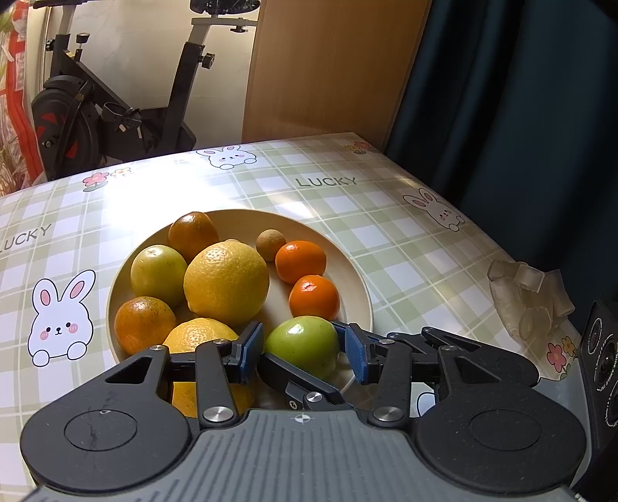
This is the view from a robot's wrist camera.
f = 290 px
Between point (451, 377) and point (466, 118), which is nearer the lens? Point (451, 377)
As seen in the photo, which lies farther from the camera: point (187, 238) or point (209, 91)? Point (209, 91)
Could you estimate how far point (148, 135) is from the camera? Around 79.2cm
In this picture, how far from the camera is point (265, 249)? Around 23.6cm
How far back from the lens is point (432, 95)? Around 45.3cm
